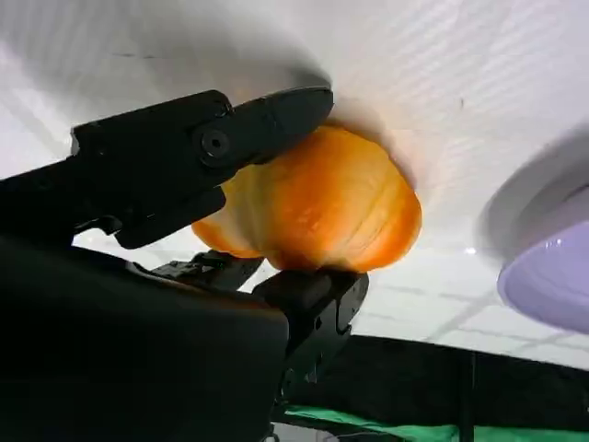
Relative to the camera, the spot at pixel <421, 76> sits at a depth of 0.11 m.
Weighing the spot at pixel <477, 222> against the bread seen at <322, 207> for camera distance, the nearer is the bread seen at <322, 207>.
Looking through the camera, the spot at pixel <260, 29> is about 0.11 m away.
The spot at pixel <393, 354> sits 0.71 m from the camera.
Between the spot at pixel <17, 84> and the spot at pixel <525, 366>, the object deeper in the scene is the spot at pixel <525, 366>.
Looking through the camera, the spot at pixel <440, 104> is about 0.12 m away.
